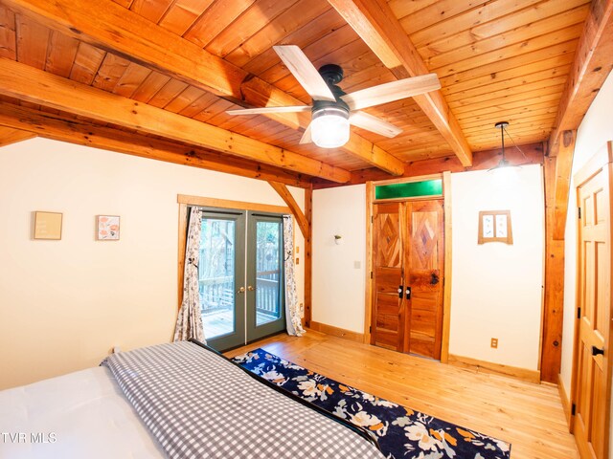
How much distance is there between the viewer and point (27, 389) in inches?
68.0

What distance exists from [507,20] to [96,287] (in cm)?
380

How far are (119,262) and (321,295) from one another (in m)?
3.05

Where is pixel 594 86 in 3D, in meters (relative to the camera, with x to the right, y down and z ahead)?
(1.73, -0.86, 1.66)

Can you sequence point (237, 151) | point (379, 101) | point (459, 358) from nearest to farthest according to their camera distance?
1. point (379, 101)
2. point (237, 151)
3. point (459, 358)

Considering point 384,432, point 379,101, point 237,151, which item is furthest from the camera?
point 237,151

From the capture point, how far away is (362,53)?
1612 millimetres

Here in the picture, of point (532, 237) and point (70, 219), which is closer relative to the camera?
point (70, 219)

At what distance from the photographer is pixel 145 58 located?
4.62ft

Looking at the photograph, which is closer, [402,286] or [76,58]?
[76,58]

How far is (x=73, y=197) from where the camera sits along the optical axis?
2674 mm

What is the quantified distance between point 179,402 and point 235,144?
7.76 ft

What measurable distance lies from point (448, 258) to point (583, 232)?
4.93ft

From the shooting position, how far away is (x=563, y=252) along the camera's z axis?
9.82ft

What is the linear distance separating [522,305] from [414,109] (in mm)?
2648

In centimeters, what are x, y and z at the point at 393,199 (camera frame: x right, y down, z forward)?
(129, -45, 412)

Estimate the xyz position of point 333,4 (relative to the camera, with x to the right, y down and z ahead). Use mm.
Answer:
(101, -831, 1018)

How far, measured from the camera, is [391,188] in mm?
4168

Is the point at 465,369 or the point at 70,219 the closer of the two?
the point at 70,219

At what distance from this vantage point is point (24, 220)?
2422mm

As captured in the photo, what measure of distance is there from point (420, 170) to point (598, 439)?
10.1 ft

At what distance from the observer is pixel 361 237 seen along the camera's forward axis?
439 centimetres

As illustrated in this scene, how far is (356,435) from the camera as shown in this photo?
1312 mm
